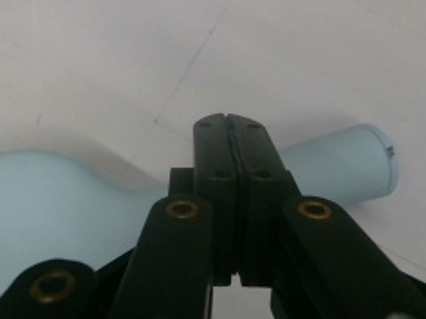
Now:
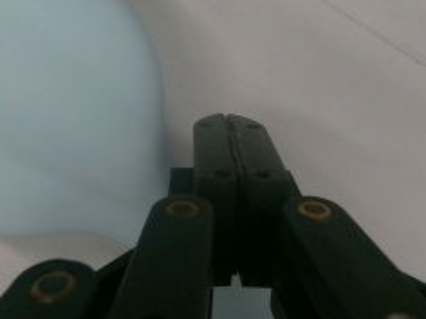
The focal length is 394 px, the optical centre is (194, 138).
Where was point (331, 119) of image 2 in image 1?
hidden
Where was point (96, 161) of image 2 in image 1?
hidden
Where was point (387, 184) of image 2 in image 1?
out of view
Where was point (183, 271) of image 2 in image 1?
on the gripper
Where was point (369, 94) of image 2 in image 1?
hidden
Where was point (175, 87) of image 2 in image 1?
hidden
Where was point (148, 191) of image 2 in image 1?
out of view
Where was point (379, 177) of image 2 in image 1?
hidden
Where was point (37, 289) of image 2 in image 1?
on the gripper
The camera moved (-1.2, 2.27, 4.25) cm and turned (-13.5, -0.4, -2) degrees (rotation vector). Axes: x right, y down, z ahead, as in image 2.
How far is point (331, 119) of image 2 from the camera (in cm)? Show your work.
In image 1: hidden, so can't triangulate
Depth by eye ~ 13.1 cm
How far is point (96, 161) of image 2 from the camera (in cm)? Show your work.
In image 1: hidden, so can't triangulate
Depth by eye ~ 11.0 cm
